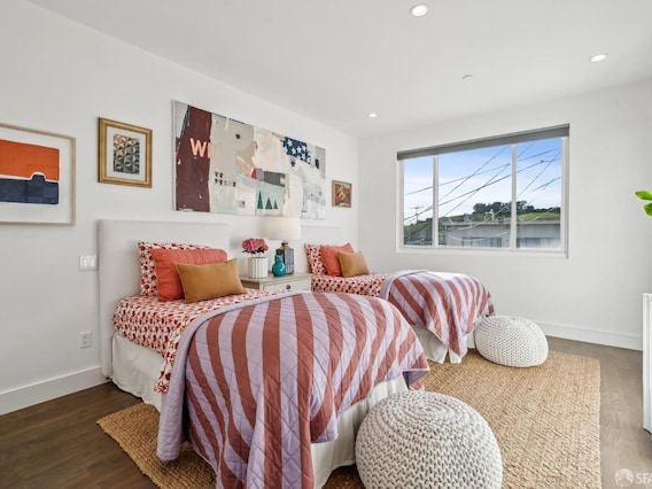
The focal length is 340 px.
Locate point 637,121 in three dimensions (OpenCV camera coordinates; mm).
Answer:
(3036, -1202, 3370)

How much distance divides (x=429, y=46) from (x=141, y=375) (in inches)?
127

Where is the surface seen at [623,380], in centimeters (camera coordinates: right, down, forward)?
(227, 103, 263)

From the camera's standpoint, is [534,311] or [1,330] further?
[534,311]

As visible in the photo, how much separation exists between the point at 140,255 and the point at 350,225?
323cm

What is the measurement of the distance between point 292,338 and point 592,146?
391 centimetres

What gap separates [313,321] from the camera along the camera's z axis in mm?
1612

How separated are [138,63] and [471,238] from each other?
4097 millimetres

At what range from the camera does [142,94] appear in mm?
2794

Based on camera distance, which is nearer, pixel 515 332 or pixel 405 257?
pixel 515 332

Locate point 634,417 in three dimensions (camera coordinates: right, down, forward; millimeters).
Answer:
(1855, 1040, 2083)

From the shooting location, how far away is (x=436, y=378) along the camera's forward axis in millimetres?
2669

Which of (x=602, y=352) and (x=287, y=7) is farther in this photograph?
(x=602, y=352)

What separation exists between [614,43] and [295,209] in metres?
3.26

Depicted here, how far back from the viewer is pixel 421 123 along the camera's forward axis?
15.4ft

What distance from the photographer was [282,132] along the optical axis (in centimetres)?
407

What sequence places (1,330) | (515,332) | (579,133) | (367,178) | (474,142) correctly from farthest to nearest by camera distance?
(367,178) > (474,142) > (579,133) > (515,332) > (1,330)

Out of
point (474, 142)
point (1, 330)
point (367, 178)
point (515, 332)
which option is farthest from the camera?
point (367, 178)

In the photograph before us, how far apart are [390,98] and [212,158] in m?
2.03

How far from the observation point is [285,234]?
3620 mm

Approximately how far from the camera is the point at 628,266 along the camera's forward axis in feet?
11.2

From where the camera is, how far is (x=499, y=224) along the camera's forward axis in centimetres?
434

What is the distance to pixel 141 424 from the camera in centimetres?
200
